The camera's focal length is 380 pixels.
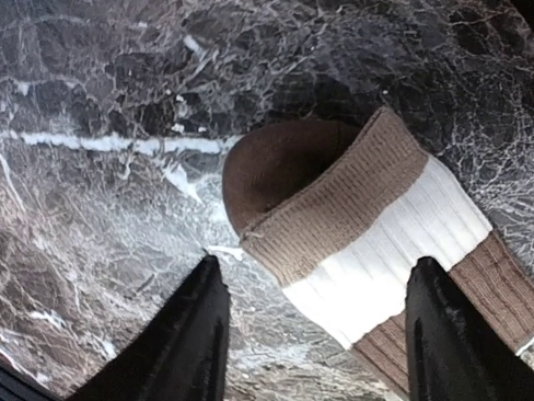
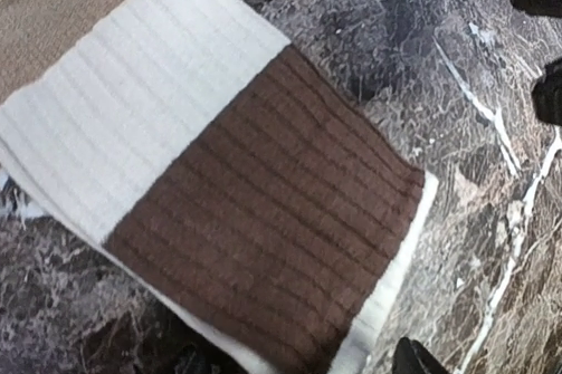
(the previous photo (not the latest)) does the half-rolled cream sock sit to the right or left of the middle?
right
